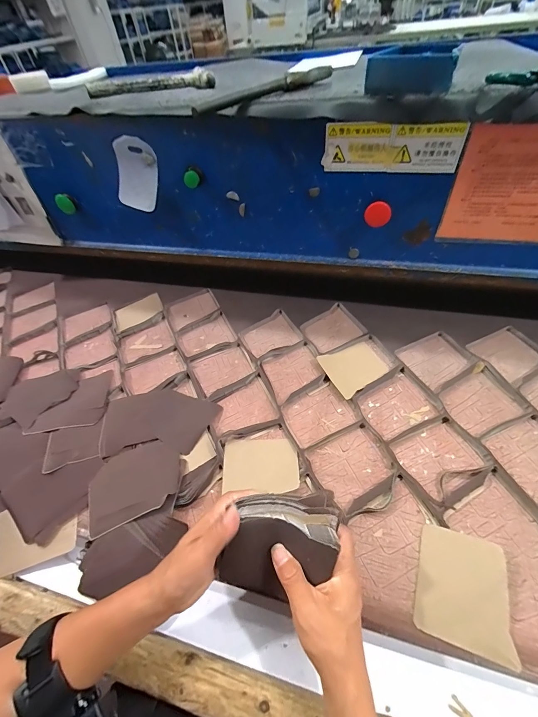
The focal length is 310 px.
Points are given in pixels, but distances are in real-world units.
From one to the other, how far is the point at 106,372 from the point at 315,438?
0.418m

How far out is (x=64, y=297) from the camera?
0.742 m

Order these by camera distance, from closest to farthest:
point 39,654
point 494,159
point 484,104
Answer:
1. point 39,654
2. point 484,104
3. point 494,159

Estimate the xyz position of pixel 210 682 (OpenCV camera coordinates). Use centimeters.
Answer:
(-6.1, 33.7, 32.0)

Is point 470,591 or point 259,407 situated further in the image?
point 259,407

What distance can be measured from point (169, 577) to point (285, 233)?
53.4 cm

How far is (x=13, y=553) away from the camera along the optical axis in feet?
1.378

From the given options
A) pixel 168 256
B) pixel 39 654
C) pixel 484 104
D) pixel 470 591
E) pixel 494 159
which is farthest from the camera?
pixel 168 256

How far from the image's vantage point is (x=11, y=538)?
0.429 metres

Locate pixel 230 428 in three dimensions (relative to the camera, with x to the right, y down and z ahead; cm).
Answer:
(-6.2, 11.4, 50.0)

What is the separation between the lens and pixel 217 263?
63.6 centimetres

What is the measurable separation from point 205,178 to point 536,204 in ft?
1.661

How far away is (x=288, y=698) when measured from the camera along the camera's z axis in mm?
312

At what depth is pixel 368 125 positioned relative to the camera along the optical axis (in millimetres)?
424

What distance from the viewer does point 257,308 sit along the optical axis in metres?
0.662

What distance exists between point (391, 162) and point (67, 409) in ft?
2.122

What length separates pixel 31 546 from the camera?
0.425 metres

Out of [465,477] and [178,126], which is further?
[178,126]

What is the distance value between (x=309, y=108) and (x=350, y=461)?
494 millimetres

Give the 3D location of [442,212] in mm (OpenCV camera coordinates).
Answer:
(268, -225, 474)

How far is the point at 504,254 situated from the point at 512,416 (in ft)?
0.857

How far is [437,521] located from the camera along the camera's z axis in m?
0.391

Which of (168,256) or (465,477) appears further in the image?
(168,256)
